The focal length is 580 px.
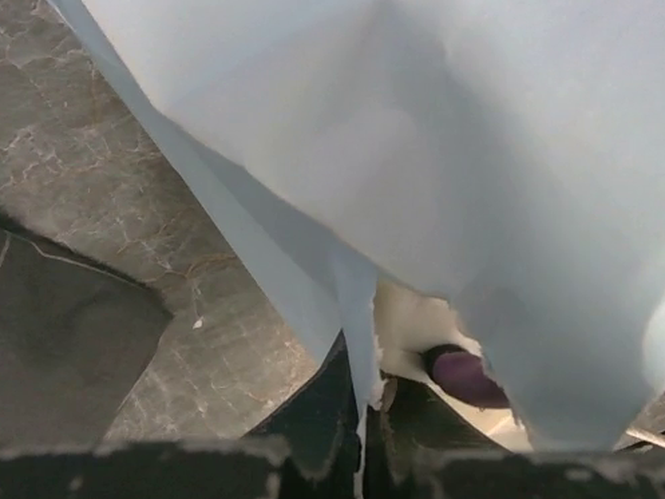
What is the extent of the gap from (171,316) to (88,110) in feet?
0.335

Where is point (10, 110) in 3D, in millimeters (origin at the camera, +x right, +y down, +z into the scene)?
(-140, -60, 263)

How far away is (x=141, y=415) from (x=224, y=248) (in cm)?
9.1

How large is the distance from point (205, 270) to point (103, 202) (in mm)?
57

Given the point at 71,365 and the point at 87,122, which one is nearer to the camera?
the point at 71,365

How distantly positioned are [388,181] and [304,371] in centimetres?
23.5

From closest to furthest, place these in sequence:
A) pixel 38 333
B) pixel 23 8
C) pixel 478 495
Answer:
pixel 478 495 → pixel 38 333 → pixel 23 8

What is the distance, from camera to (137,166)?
0.282m

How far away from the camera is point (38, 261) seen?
248 millimetres

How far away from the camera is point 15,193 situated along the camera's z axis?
0.265 m

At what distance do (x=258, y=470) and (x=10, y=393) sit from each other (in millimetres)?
244

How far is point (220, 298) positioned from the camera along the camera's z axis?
0.982 ft

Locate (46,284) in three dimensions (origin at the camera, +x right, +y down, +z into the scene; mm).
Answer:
(-118, 15, 247)

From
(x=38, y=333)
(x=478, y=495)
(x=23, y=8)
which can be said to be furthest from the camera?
(x=23, y=8)

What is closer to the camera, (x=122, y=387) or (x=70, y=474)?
(x=70, y=474)

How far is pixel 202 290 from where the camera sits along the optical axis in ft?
0.972

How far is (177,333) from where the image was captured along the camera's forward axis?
0.293m

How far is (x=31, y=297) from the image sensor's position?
0.242 meters

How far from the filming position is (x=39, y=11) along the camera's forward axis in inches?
10.43

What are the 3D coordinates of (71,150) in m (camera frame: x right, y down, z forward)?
(-0.118, -0.045, 0.272)

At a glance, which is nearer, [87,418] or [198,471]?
[198,471]

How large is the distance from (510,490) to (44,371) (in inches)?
9.90

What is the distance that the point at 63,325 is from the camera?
249mm
